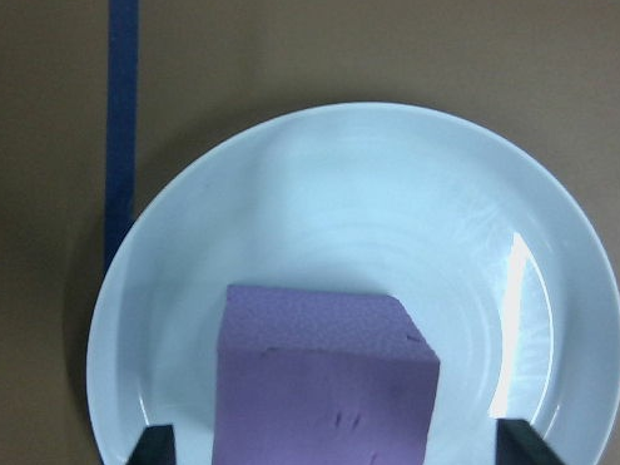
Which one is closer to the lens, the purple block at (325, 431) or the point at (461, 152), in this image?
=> The purple block at (325, 431)
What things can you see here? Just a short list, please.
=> Block, plate, blue strip, brown surface, gripper tips
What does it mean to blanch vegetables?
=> Boil briefly, then cool in ice water
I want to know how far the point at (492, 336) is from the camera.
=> Approximately 0.220 metres
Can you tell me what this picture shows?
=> A close-up view from above of a block resting on a round, shiny plate, with the dark tips of a gripper at the bottom edge.
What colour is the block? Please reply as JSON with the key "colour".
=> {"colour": "purple"}
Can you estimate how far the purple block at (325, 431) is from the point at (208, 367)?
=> Approximately 0.065 metres
